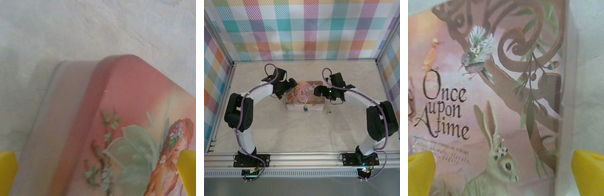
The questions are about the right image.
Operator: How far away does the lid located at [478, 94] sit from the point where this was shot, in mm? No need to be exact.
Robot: The camera is 113mm from the lid located at [478, 94].
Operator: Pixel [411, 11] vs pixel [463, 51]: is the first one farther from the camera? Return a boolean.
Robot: True
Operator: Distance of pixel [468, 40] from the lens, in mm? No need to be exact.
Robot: About 118mm.
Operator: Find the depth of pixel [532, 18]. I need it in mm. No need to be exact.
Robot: 93mm from the camera.
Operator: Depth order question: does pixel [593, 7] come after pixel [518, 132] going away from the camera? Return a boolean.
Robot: True
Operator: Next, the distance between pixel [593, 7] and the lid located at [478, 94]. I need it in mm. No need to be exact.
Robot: Approximately 138mm.
